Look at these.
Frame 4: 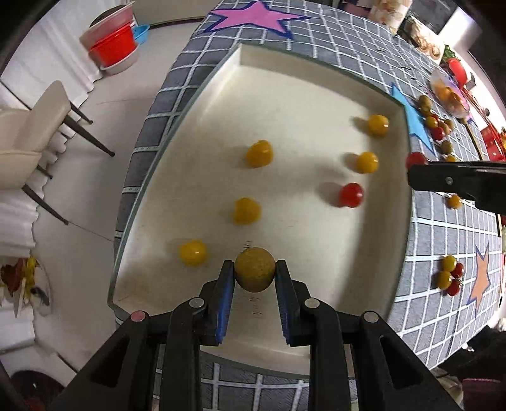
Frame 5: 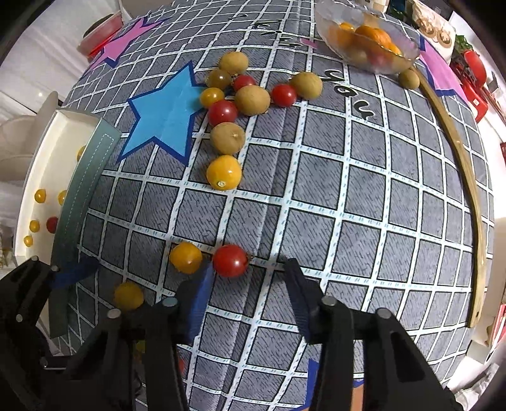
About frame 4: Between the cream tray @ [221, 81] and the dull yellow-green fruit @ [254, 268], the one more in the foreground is the dull yellow-green fruit.
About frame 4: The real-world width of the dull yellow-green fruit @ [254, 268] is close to 24 millimeters.
